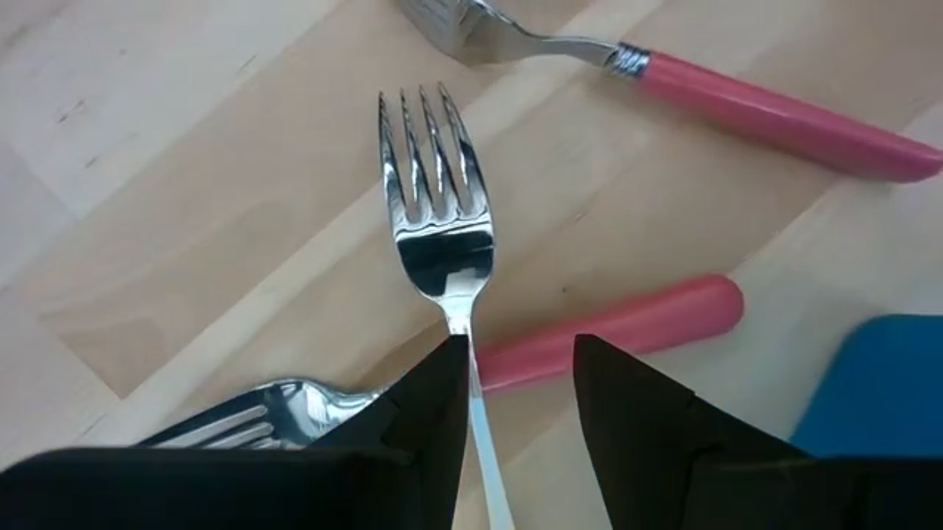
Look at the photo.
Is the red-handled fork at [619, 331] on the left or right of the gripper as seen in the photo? The red-handled fork at [619, 331] is positioned to the gripper's right.
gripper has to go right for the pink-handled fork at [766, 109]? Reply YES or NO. YES
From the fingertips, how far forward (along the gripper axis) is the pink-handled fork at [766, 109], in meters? For the fingertips to be even with the pink-handled fork at [766, 109], the arm must advance 0.049 m.
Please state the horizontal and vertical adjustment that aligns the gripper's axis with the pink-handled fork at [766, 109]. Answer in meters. In the gripper's frame, pointing the fingers straight at the pink-handled fork at [766, 109] calls for a shift of 0.075 m right and 0.052 m up.
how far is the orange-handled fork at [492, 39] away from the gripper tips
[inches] Distance from the claw tips to the orange-handled fork at [492, 39] is estimated at 3.8 in.
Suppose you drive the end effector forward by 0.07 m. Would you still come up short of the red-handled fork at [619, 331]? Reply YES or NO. NO
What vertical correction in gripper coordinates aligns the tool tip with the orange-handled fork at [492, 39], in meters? The TCP, moving up or down in the gripper's own frame to center on the orange-handled fork at [492, 39], needs to go 0.072 m up.
